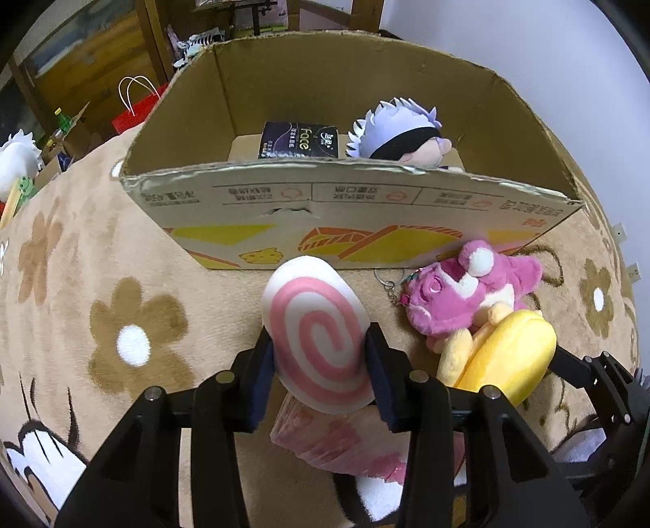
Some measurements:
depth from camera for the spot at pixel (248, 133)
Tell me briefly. That's 0.213 m.
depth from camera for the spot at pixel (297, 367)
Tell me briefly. That's 0.100 m.
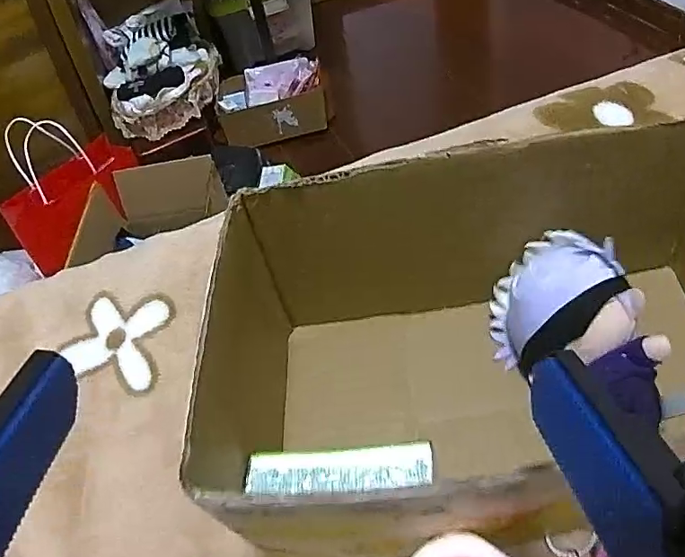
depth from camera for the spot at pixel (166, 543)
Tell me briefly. That's 0.252 m.
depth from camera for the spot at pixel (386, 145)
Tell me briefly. That's 1.201 m.
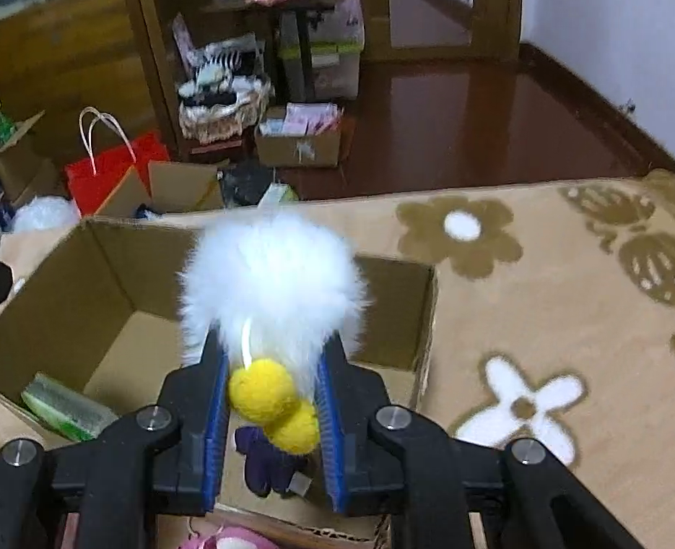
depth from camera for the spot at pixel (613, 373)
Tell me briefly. That's 0.280 m.
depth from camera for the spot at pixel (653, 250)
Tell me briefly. That's 0.362 m.
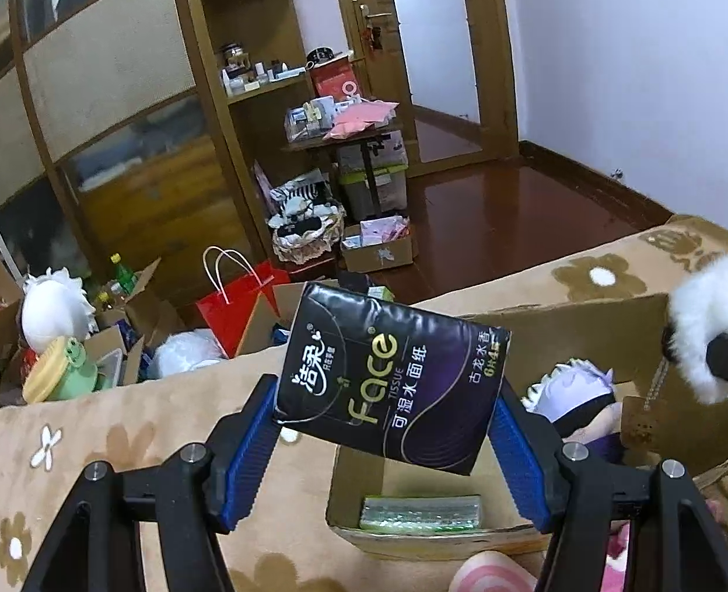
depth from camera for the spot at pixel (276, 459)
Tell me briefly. That's 0.305 m.
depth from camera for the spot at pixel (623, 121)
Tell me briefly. That's 1.112 m.
